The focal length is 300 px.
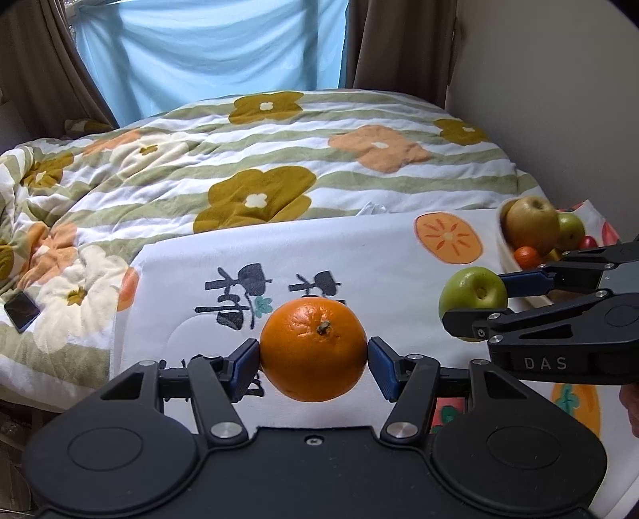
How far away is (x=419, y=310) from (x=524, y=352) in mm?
151

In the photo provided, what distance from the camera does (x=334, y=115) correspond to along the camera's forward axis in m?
0.907

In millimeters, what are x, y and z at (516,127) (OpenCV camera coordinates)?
(800, -590, 861)

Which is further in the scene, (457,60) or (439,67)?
(439,67)

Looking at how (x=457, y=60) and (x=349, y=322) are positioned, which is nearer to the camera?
(x=349, y=322)

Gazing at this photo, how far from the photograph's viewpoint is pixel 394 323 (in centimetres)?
24.5

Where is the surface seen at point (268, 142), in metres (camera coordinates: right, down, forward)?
(-0.131, -0.391, 0.793)

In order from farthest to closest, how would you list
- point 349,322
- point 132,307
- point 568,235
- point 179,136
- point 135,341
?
1. point 179,136
2. point 568,235
3. point 132,307
4. point 135,341
5. point 349,322

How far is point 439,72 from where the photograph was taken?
1.111 m

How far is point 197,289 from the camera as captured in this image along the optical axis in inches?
10.32

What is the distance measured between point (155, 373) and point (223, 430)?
41 mm

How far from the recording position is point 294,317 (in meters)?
0.145

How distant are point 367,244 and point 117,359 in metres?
0.263

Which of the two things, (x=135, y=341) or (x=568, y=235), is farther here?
(x=568, y=235)

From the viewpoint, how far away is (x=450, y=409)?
0.197 m

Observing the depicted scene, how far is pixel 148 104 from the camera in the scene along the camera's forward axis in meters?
1.135

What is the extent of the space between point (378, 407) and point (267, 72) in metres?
1.509

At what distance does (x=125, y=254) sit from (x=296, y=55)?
1248 millimetres

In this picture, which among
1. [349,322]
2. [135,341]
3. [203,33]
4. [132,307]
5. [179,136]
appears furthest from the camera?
[203,33]

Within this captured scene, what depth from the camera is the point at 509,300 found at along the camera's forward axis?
0.261 m

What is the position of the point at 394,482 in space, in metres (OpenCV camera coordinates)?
(0.016, 0.040, 0.046)

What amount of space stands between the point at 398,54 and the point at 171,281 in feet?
4.713

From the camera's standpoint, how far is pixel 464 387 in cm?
8.8
